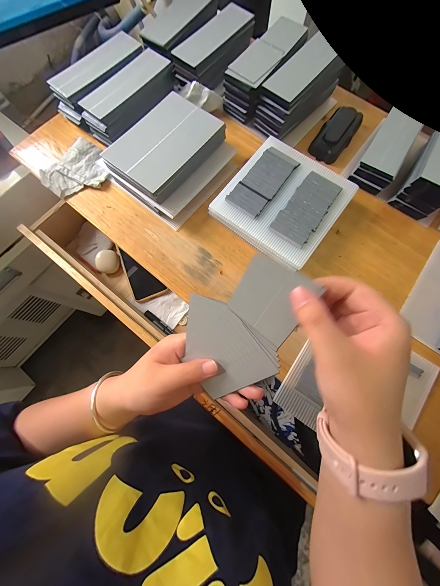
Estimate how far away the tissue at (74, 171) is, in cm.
37.8
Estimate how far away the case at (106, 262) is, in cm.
51.0
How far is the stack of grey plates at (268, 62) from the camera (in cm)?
38.0
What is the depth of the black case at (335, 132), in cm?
39.0
